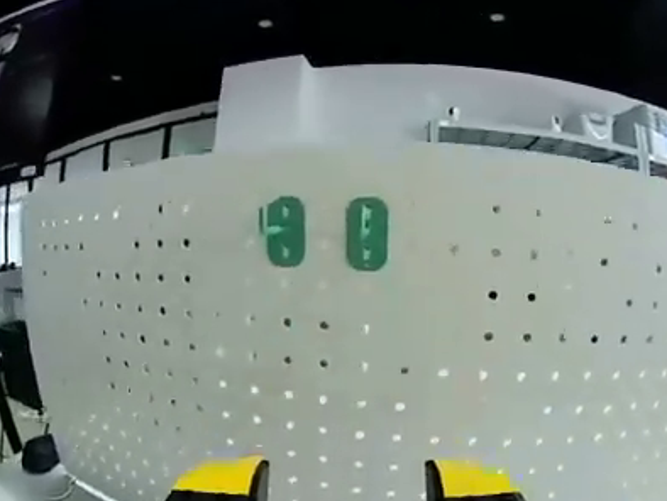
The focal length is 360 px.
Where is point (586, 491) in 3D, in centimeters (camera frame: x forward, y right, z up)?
(18.1, 20.3, -18.3)

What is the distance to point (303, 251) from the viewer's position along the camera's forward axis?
221mm

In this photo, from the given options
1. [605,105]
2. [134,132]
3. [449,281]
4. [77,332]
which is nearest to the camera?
[449,281]

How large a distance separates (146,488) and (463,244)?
1.211 ft

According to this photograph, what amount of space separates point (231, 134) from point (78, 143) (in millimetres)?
3069

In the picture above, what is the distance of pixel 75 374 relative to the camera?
11.09 inches

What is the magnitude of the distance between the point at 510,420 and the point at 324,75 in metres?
3.017

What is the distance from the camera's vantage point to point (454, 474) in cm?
8.5

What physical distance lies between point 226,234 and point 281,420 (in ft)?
0.443

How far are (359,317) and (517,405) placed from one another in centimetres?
12.1

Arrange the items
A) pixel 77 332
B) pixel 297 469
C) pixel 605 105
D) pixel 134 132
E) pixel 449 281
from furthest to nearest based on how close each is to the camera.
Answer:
pixel 134 132, pixel 605 105, pixel 77 332, pixel 297 469, pixel 449 281

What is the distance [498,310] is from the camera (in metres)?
0.197

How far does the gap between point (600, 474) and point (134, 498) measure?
45.4 cm

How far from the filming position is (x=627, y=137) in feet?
6.155

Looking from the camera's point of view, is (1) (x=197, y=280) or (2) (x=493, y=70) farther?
(2) (x=493, y=70)

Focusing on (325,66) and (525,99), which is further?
(325,66)

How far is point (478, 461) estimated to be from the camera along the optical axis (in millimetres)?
201

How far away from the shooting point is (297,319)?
0.224m

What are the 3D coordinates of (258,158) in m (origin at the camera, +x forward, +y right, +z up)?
(0.225, -0.049, 0.061)

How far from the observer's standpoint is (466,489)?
0.075 m

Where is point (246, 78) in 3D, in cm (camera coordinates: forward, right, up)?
(267.4, -71.5, 144.2)

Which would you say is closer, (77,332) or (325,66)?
(77,332)

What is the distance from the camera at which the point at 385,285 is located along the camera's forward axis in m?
0.211
